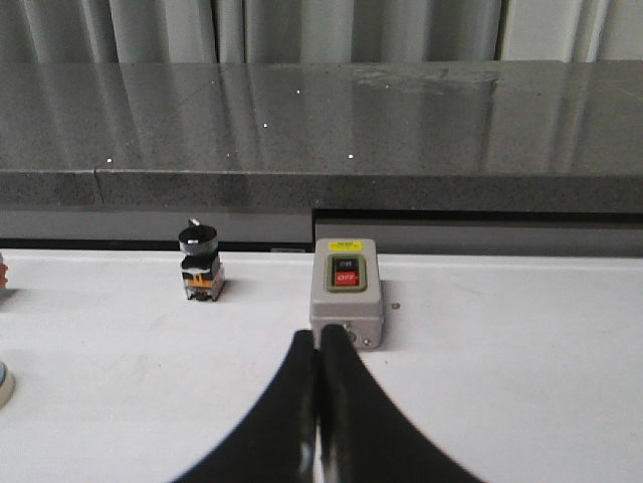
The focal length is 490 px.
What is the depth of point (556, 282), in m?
0.479
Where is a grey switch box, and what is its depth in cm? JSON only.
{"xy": [345, 291], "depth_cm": 39.1}
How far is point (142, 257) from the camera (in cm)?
53.8
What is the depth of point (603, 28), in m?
0.943
